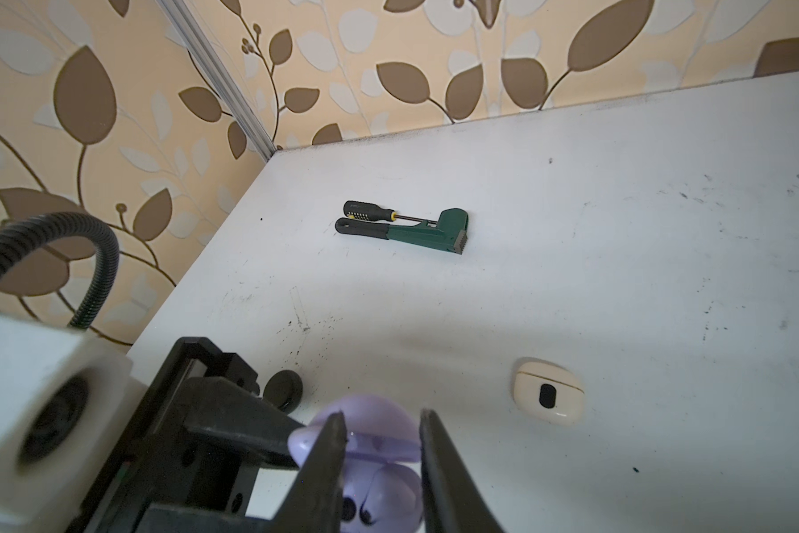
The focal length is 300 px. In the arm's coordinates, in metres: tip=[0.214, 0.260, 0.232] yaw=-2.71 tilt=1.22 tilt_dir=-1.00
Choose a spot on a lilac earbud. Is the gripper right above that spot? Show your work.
Lilac earbud: pixel (384, 442)
Spot straight below the gripper: (398, 445)
Offset right in the image ≈ -0.004 m
Offset up in the image ≈ 0.001 m
Image right, in the arm's axes = (cos(yaw), sin(yaw)) = (cos(-2.71), sin(-2.71)) = (-0.908, -0.418)
Image up, in the arm's axes = (-sin(yaw), cos(yaw)) = (0.418, -0.908)
Move = offset right × image right + offset up × image up = -0.004 × (-0.908, -0.418) + 0.001 × (0.418, -0.908) = (0.004, 0.001) m
Goal = tip + move = (0.214, 0.260) + (0.004, 0.001) = (0.218, 0.261) m
Length of the move = √(0.004² + 0.001²) = 0.004 m
Lined up (within 0.02 m)? 0.004 < 0.02, so yes
